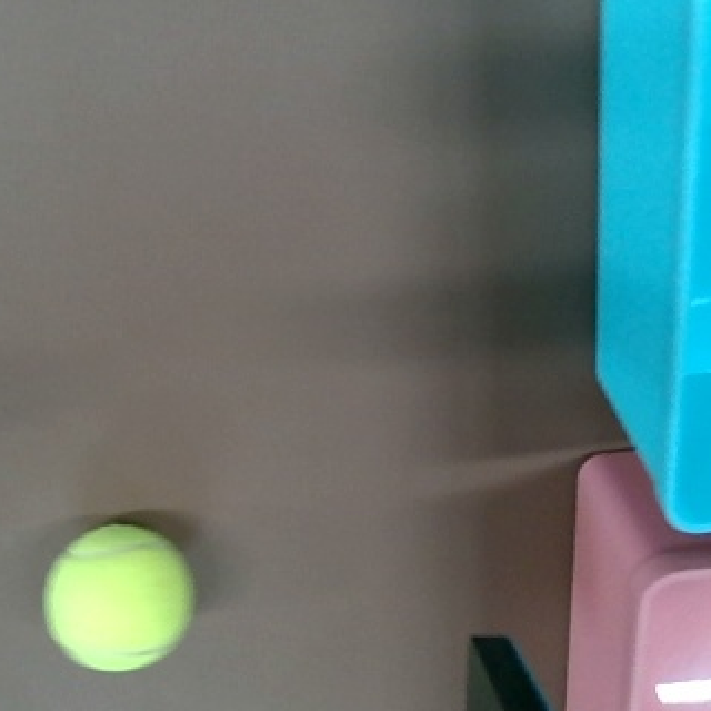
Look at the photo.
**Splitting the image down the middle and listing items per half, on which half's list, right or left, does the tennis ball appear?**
left

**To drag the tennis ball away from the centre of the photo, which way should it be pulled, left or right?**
left

